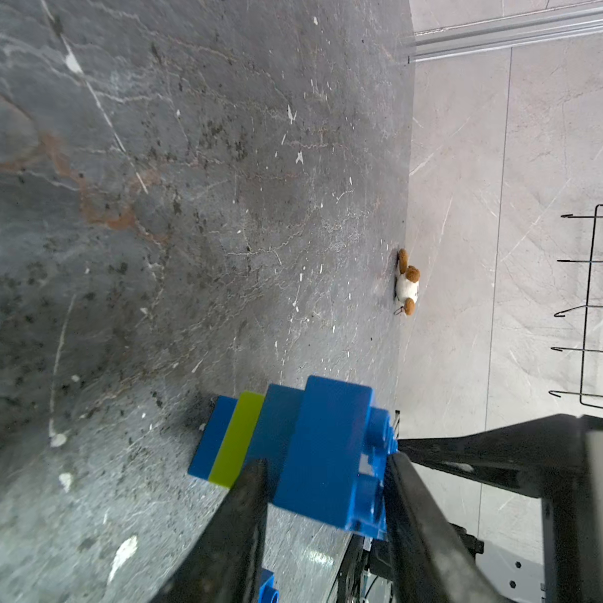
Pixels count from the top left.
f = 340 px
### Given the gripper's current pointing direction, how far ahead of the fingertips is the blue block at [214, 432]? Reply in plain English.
The forward offset of the blue block at [214, 432] from the gripper's fingertips along the gripper's axis is 4 cm.

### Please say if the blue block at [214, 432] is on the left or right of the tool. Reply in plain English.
The lateral correction needed for the blue block at [214, 432] is to the left.

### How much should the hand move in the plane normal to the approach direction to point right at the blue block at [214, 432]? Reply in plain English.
To line the gripper up with the blue block at [214, 432] in its own frame, it should move 5 cm to the left and 3 cm down.

